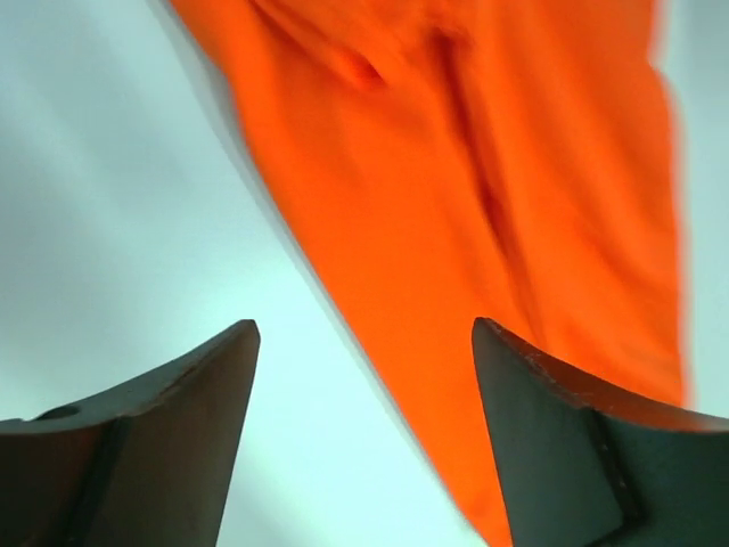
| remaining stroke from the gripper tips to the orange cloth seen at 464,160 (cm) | 10.0 |
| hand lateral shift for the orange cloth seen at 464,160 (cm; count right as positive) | +5.3 |
